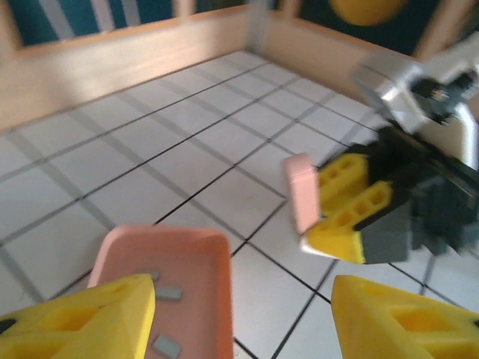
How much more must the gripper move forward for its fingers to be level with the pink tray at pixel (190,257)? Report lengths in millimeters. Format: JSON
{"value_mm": 198}
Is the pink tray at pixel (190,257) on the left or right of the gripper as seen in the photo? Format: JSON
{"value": "left"}
